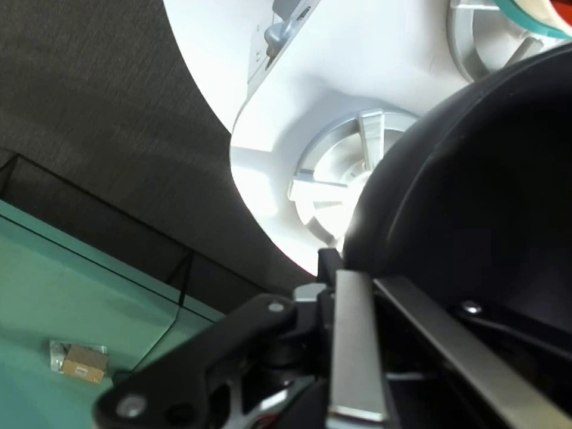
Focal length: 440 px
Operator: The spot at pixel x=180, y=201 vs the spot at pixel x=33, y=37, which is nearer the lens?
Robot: the spot at pixel x=33, y=37
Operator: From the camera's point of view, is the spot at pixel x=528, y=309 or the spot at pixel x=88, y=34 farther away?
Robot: the spot at pixel x=88, y=34
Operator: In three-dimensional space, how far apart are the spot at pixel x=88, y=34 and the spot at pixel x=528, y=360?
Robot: about 1.60 m
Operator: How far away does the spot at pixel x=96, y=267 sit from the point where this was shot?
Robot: about 1.44 m
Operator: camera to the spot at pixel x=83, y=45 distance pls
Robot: about 1.42 m
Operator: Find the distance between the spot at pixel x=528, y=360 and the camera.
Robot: about 0.11 m
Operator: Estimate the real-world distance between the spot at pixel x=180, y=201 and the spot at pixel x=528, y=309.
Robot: about 1.62 m
